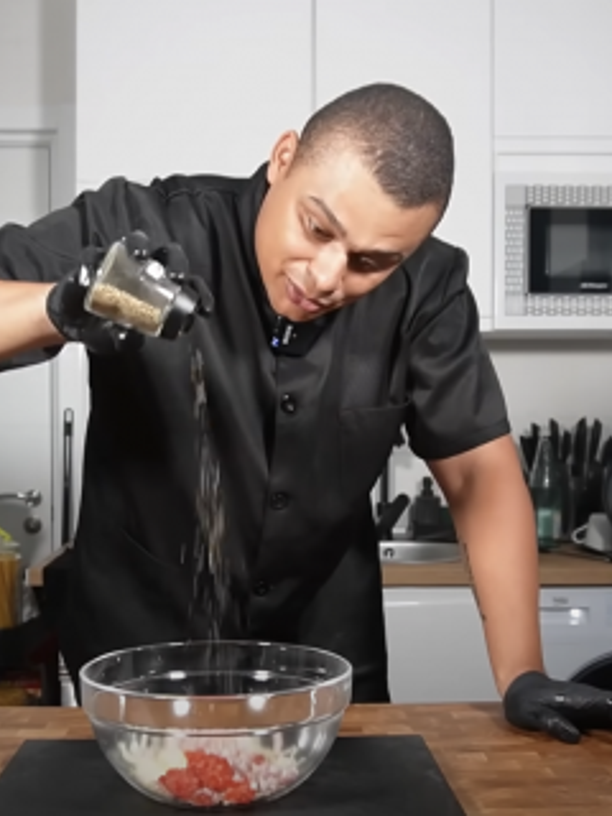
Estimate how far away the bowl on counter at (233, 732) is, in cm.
81.0
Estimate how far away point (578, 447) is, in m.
2.73
